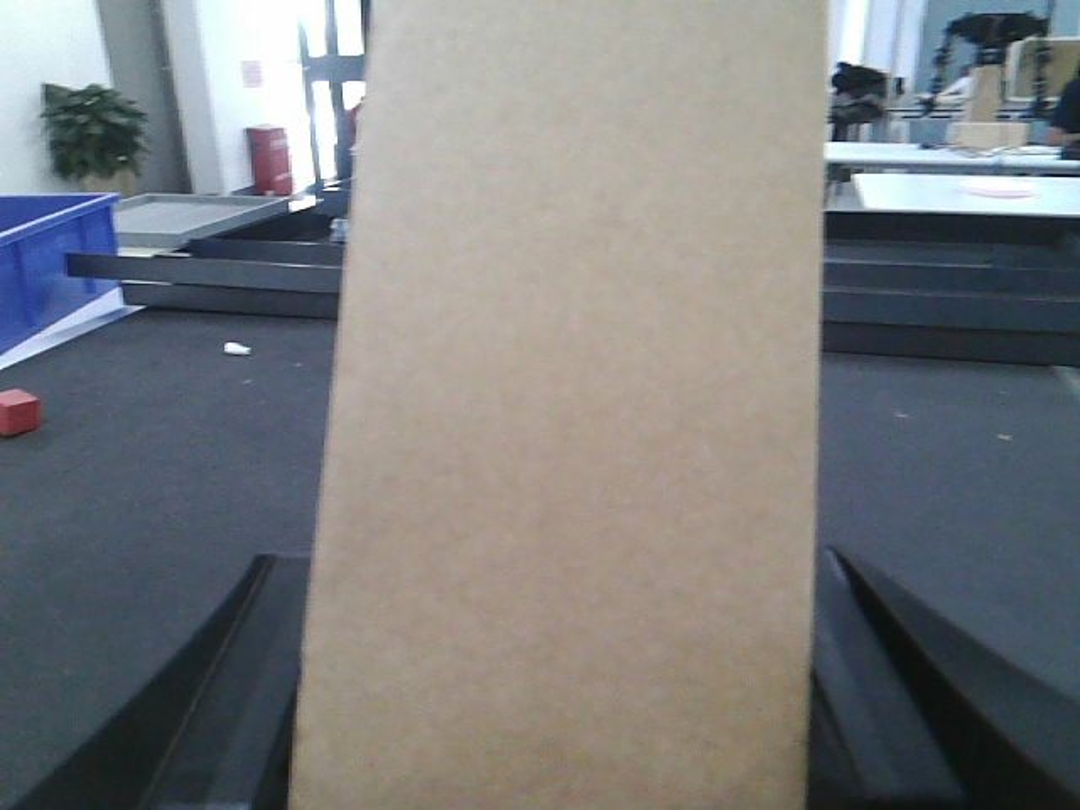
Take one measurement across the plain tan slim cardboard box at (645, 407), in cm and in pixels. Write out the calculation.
True span ≈ 5.2 cm
Opposite edges: (332, 398), (817, 412)
Span in pixels = sqrt((817 - 332)^2 + (412 - 398)^2) = 485 px
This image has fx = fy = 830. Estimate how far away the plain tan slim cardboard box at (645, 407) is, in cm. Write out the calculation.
Depth = focal length * true span / span in pixels = 830 * 5.2 / 485 = 8.9 cm
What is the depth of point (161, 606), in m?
0.59
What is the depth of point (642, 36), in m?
0.09
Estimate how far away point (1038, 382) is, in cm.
87.7
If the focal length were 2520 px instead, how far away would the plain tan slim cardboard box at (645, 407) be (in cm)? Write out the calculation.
Depth = focal length * true span / span in pixels = 2520 * 5.2 / 485 = 27.0 cm
